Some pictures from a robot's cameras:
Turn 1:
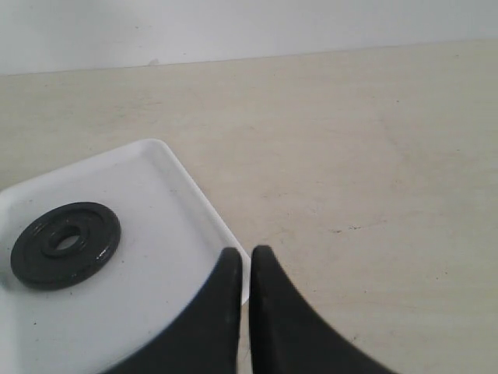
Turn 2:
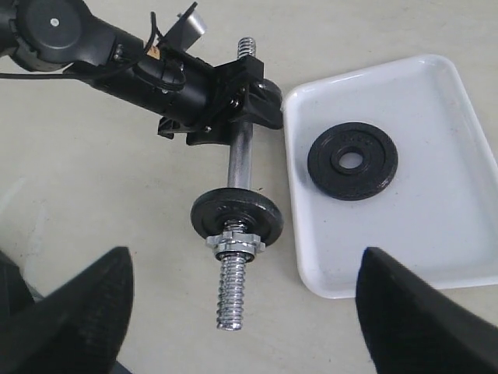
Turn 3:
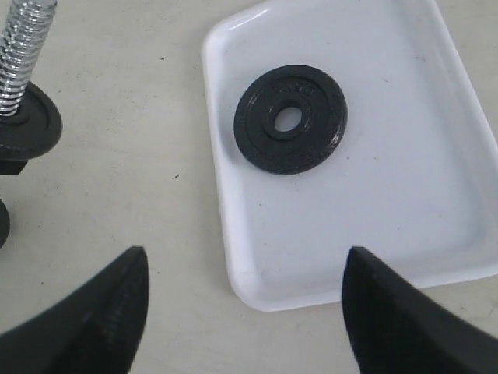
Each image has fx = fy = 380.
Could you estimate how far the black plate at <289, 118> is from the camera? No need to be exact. Depth: 13 inches.
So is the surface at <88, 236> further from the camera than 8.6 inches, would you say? yes
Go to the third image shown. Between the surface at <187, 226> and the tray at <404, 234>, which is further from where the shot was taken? The surface at <187, 226> lies farther out.
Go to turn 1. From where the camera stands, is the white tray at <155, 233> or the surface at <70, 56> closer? The white tray at <155, 233>, by the look of it.
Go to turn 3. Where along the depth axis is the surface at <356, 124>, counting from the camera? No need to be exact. I'd estimate 12 inches.
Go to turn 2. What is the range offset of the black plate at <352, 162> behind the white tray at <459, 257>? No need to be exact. That's about 3 inches.
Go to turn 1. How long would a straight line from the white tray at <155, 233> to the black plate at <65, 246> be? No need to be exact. I'd say 3 inches.
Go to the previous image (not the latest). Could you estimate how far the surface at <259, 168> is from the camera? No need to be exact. Roughly 18 inches.
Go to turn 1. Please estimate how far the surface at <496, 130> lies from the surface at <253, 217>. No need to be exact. The distance is about 12 inches.
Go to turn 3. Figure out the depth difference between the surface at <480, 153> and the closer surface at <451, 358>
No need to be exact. It's 8 inches farther away.
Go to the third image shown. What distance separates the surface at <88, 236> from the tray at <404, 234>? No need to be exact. 11 inches
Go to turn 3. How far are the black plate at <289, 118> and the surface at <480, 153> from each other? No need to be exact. About 5 inches apart.
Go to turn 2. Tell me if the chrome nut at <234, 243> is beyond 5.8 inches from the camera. yes
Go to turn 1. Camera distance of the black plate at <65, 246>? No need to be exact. Its depth is about 14 inches.
